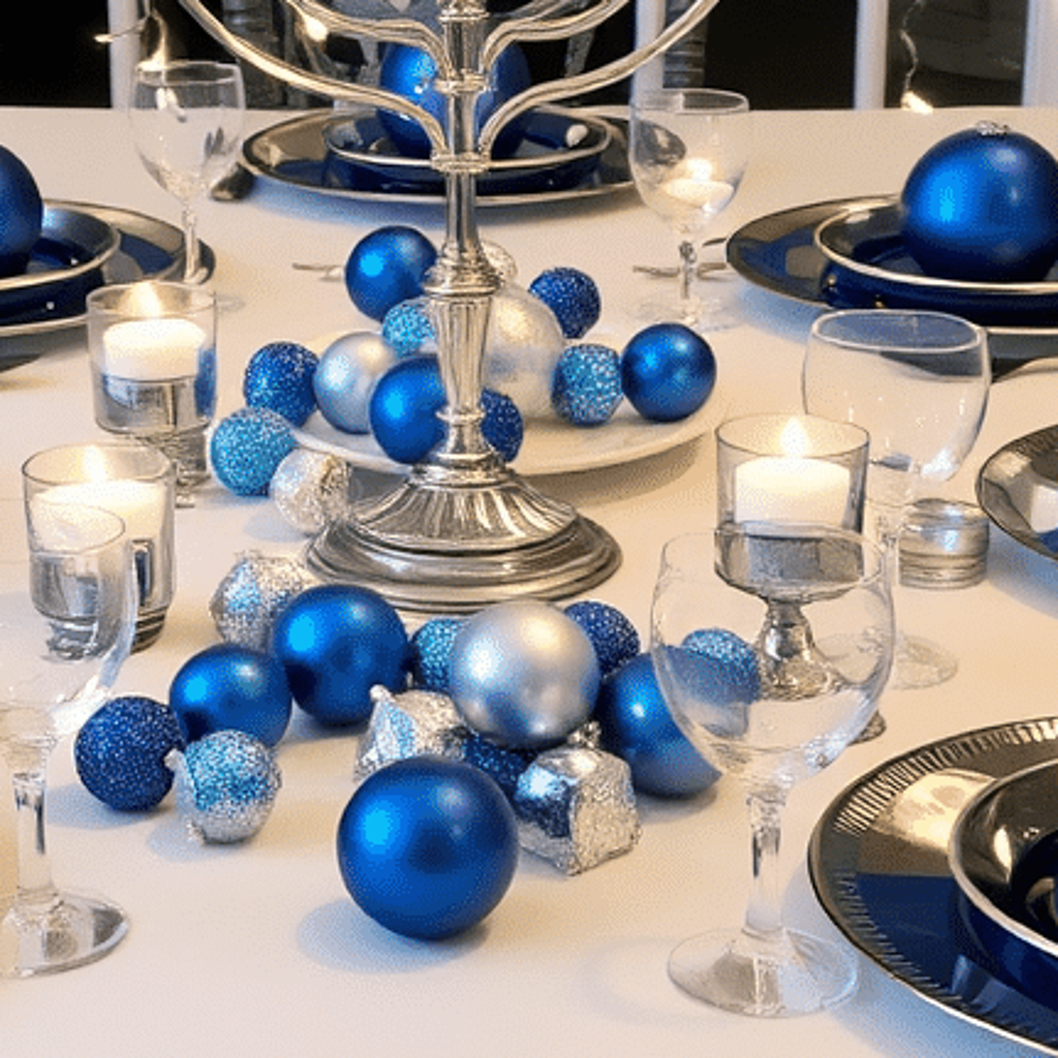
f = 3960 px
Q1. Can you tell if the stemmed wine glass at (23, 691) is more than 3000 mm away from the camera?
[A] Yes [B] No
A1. B

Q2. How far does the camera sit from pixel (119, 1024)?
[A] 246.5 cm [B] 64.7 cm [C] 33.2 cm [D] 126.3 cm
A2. D

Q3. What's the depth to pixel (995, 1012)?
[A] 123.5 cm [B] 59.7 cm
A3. A

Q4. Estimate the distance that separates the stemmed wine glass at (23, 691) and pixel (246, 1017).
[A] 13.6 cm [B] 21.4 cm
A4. A

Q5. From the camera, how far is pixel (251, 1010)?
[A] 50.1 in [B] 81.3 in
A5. A

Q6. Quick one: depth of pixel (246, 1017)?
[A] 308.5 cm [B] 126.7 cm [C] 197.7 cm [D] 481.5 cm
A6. B

